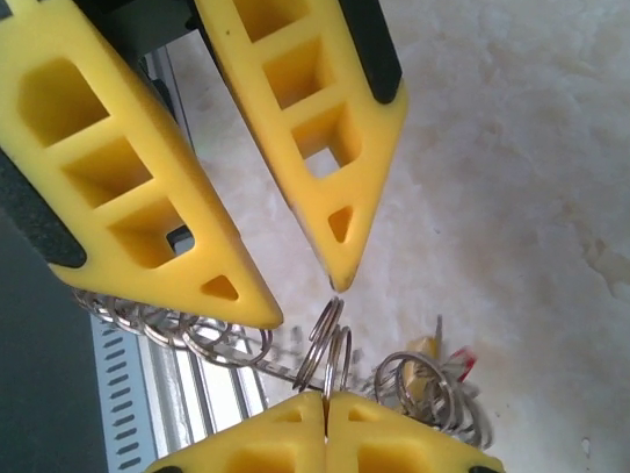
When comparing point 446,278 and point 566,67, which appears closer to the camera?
point 446,278

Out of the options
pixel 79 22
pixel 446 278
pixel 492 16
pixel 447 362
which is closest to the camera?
pixel 79 22

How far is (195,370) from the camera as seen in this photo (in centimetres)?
36.3

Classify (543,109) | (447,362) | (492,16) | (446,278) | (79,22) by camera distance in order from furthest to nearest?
(492,16) > (543,109) > (446,278) > (447,362) > (79,22)

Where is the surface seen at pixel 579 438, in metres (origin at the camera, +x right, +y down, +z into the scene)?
(0.173, 0.132, 0.289)

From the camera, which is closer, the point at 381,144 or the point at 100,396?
the point at 381,144

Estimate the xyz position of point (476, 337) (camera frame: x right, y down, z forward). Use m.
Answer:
(0.118, 0.074, 0.329)

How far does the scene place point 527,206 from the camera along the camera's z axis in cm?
36.2

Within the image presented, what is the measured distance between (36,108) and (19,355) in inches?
16.24

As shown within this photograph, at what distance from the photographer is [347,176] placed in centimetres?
8.2

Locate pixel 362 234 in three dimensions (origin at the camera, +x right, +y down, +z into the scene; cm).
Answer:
(0.9, 0.0, 8.6)

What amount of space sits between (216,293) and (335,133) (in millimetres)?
38

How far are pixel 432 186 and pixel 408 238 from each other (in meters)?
0.052

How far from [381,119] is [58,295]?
0.424 meters

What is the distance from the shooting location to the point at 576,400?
0.979 ft

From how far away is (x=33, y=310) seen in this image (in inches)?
16.40

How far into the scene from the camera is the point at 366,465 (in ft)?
0.230

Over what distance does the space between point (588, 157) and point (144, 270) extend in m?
0.392

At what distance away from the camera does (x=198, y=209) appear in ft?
0.253

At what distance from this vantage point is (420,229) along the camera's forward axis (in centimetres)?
37.3

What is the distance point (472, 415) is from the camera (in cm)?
30.8

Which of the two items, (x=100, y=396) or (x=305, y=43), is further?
(x=100, y=396)

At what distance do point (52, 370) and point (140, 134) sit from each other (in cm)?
39.3
